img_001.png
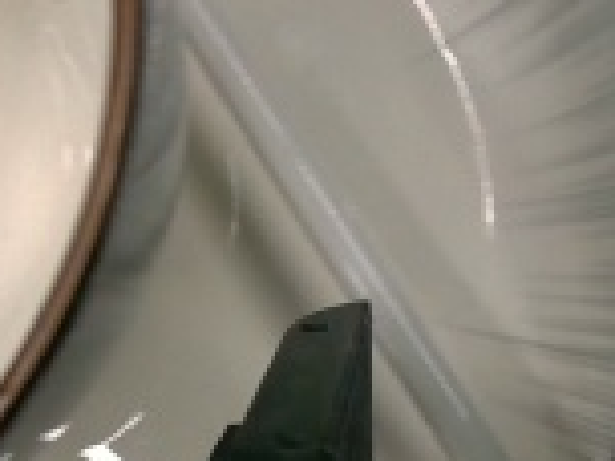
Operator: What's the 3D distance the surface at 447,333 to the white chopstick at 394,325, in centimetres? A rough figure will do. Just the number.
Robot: 1
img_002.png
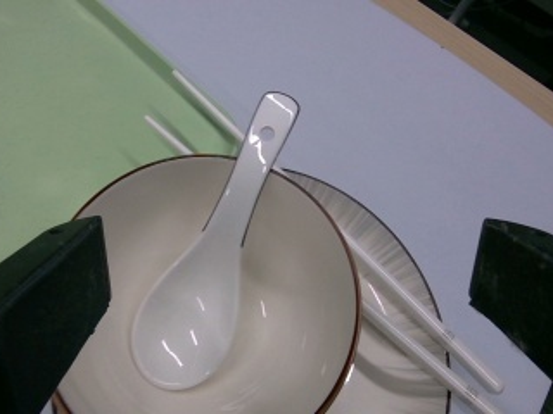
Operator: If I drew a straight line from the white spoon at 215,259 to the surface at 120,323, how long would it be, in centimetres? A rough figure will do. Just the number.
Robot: 5
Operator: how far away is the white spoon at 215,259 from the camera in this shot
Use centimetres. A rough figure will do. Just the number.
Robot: 17
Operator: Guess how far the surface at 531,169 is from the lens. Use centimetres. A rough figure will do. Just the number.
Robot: 31
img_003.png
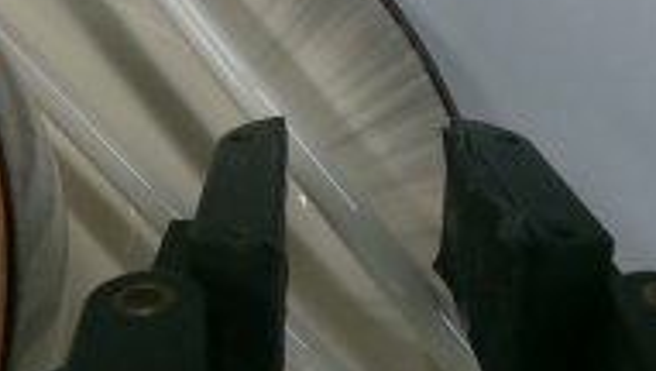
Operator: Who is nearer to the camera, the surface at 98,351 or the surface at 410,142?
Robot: surface at 98,351
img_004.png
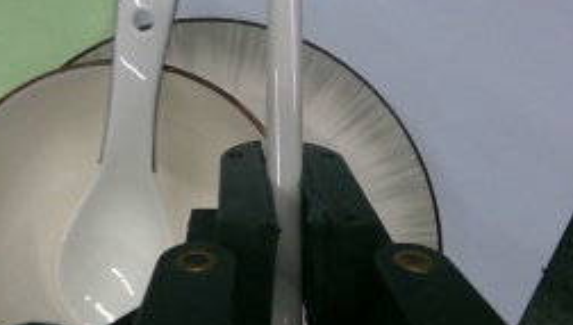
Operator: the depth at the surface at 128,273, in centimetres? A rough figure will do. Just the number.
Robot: 18
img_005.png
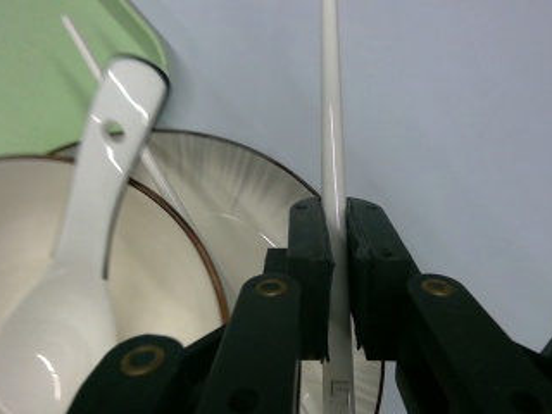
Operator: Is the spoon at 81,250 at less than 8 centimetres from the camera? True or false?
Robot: False
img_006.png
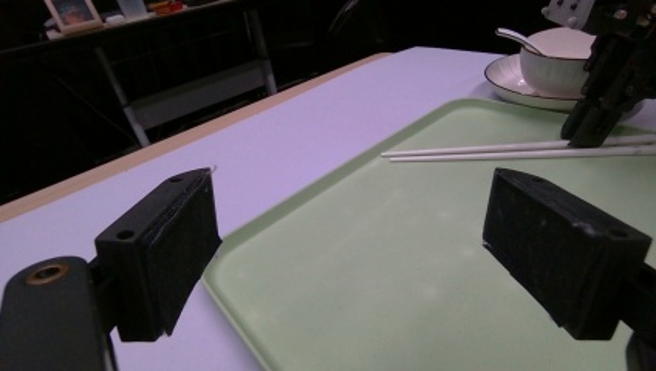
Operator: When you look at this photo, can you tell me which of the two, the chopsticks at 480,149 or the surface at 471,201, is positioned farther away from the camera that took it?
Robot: chopsticks at 480,149
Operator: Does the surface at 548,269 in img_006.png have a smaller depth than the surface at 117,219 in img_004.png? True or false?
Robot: True
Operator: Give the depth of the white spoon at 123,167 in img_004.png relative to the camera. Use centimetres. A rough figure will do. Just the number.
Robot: 16
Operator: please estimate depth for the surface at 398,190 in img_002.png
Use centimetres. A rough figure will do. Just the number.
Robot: 27
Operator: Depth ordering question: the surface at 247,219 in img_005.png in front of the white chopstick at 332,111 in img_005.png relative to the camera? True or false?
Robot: False
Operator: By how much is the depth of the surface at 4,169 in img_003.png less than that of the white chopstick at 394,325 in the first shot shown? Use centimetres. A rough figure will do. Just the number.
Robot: 7
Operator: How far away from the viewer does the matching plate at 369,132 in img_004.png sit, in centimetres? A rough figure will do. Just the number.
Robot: 21
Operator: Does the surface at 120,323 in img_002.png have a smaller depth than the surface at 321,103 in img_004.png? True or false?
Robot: True
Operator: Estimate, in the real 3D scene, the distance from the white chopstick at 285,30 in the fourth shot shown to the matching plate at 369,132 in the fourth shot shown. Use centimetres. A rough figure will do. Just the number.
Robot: 13
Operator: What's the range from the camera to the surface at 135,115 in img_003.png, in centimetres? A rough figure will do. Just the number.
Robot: 14
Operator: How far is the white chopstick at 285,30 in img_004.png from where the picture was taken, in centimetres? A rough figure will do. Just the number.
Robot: 8
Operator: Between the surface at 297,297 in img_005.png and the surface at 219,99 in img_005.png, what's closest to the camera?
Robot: surface at 297,297 in img_005.png
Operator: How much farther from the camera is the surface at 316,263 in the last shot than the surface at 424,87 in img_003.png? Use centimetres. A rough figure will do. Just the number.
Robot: 13
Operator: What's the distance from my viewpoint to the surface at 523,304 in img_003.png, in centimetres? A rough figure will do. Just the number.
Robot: 8
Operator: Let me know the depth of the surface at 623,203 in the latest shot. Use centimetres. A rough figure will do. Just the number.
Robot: 26
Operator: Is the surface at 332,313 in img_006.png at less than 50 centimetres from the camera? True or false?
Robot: True
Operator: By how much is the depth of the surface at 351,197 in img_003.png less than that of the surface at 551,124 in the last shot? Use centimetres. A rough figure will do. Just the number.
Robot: 25
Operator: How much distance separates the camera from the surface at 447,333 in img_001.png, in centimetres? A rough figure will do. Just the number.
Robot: 14
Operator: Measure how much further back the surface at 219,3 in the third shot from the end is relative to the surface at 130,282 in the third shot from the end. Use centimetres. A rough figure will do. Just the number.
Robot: 5
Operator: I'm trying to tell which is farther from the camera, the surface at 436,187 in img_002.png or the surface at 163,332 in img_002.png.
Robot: surface at 436,187 in img_002.png
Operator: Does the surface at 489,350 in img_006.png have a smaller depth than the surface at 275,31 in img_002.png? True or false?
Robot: True
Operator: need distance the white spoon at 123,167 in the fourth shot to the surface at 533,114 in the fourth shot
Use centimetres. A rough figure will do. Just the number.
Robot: 20
